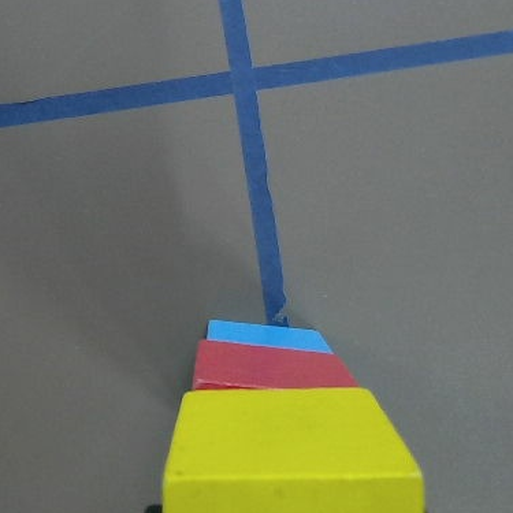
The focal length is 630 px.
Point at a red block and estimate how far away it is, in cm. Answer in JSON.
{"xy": [226, 364], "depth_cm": 21.5}
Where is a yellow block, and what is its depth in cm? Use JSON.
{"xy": [304, 453], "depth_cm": 13.9}
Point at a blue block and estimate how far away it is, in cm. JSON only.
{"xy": [261, 333], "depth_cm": 26.5}
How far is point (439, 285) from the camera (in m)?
0.284
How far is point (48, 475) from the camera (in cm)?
27.9
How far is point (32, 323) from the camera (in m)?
0.277
